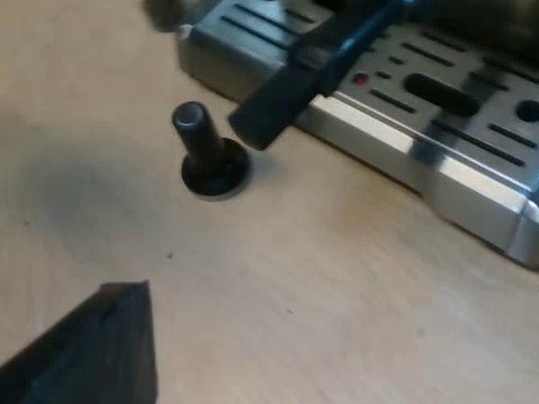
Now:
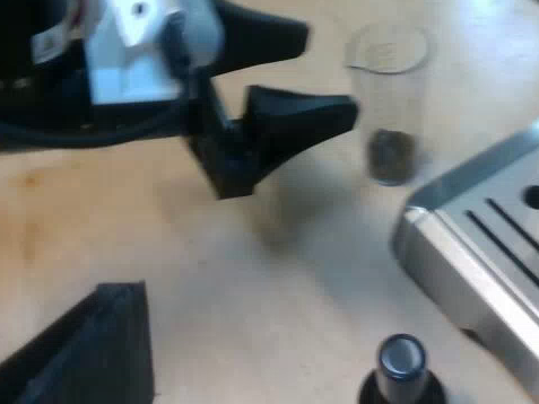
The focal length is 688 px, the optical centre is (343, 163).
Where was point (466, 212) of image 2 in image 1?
[220, 18]
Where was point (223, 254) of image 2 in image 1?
[47, 121]
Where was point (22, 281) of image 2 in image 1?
out of view
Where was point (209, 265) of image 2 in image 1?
[38, 132]
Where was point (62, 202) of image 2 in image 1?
out of view
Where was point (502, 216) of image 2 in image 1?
[247, 12]
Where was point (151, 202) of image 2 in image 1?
out of view
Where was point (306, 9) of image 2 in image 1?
out of view
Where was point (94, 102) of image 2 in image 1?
out of view
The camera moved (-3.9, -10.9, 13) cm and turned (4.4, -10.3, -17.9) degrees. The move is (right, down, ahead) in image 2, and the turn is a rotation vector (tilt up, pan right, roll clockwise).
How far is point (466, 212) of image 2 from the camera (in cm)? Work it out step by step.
Match in image 1: (220, 18)
Lens distortion: small
Without the rotation = (220, 18) rotated by (-4.4, 10.3, 17.9) degrees = (385, 62)
Shift in y = 62 - 212 = -150 px
Pixels from centre = 62 - 163 = -101 px
Depth = (focal length * move down - pixels from centre * move ahead) / shift = (688 * (-10.9) - (-101) * 13) / (-150) = (-7499.2 - (-1313)) / (-150) = -6186.2 / (-150) = 41.2 cm
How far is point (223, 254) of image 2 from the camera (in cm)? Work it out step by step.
Match in image 1: (47, 121)
Lens distortion: small
Without the rotation = (47, 121) rotated by (-4.4, 10.3, 17.9) degrees = (201, 109)
Shift in y = 109 - 254 = -145 px
Pixels from centre = 109 - 163 = -54 px
Depth = (focal length * move down - pixels from centre * move ahead) / shift = (688 * (-10.9) - (-54) * 13) / (-145) = (-7499.2 - (-702)) / (-145) = -6797.2 / (-145) = 46.9 cm
